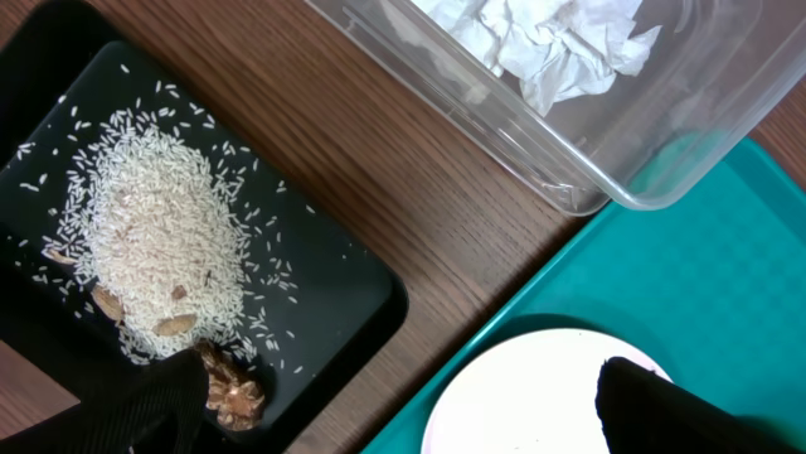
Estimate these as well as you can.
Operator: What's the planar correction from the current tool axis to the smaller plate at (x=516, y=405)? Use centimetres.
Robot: 8.0 cm right, 16.7 cm down
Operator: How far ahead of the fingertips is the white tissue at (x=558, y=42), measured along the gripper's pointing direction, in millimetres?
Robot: about 182 mm
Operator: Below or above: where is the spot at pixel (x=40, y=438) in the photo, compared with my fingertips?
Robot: below
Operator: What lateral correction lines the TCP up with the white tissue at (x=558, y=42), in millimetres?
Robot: 88 mm right
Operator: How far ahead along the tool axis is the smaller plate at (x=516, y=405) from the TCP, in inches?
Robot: about 5.2 in
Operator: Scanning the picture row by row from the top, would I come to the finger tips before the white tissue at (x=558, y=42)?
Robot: no
